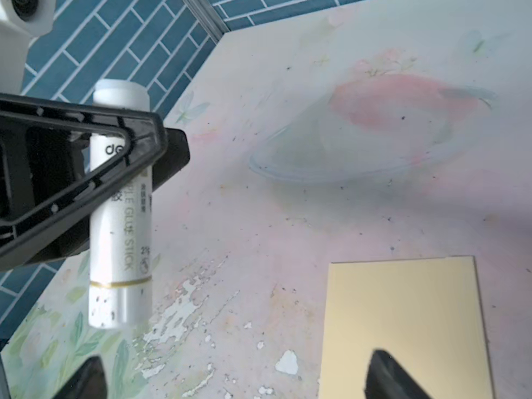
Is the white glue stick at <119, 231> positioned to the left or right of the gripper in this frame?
left
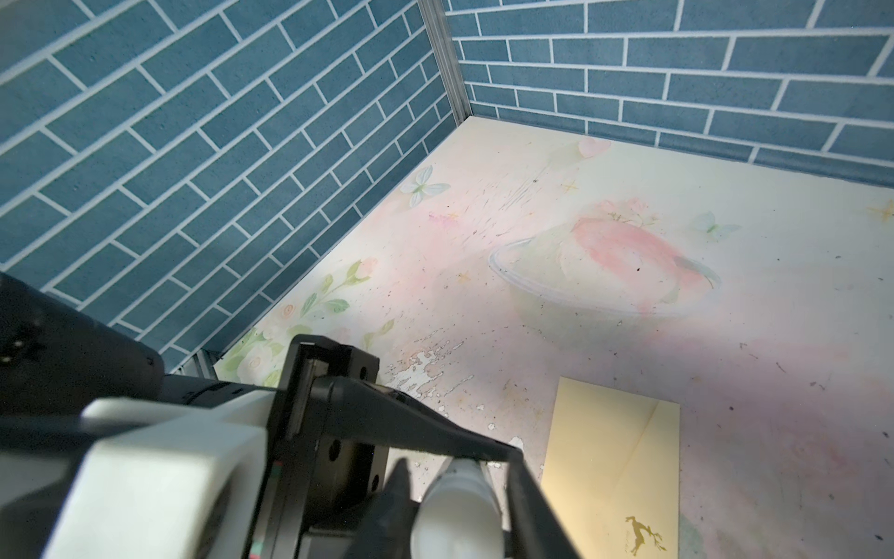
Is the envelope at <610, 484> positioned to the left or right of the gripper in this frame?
right
